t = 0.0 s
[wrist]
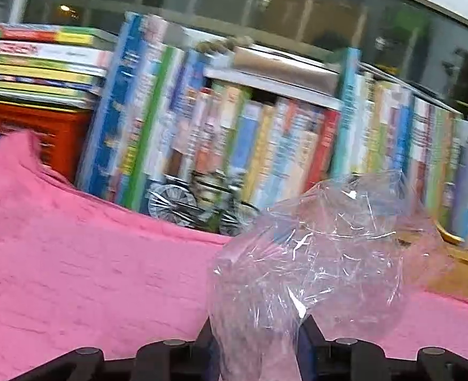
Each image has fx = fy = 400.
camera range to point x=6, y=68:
52.6 centimetres.
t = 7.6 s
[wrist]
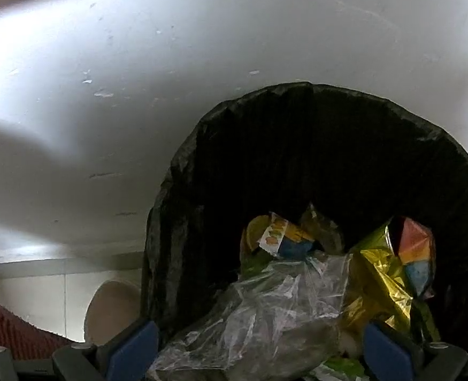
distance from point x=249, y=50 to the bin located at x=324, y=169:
14.4 centimetres.
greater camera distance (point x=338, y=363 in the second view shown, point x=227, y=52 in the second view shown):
Point x=338, y=363 in the second view shown.
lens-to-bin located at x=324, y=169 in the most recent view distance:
36.2 centimetres.
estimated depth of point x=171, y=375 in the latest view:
25.1 centimetres.
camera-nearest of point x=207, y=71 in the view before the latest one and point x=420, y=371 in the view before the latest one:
Point x=420, y=371 in the view before the latest one.
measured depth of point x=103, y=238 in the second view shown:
54.0 centimetres.
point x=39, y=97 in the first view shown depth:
52.5 centimetres.
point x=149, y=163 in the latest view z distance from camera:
38.0 centimetres.
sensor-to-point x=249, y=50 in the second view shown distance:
26.4 centimetres.
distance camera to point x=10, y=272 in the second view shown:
60.3 centimetres.
